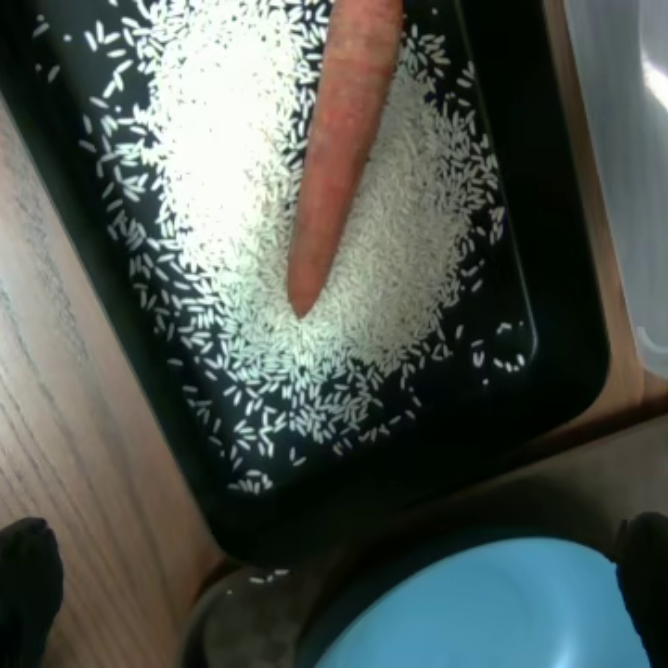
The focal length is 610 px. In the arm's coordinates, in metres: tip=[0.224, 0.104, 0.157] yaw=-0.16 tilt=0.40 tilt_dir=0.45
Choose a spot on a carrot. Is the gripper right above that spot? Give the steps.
Carrot: at (360, 52)
Going straight down, the gripper lands at: (202, 327)
Error right in the image ≈ 0.056 m
Error up in the image ≈ 0.103 m
Image right, in the arm's axes = (cos(yaw), sin(yaw)) = (cos(-0.16), sin(-0.16)) = (0.987, -0.159)
Image up, in the arm's axes = (-sin(yaw), cos(yaw)) = (0.159, 0.987)
Move = error right · image right + error up · image up = 0.056 · (0.987, -0.159) + 0.103 · (0.159, 0.987) = (0.072, 0.093) m
New position = tip + move = (0.224, 0.104) + (0.072, 0.093) = (0.296, 0.197) m
Length of the move = √(0.072² + 0.093²) = 0.118 m
Lined up (within 0.02 m)? 0.118 ≥ 0.02, so no
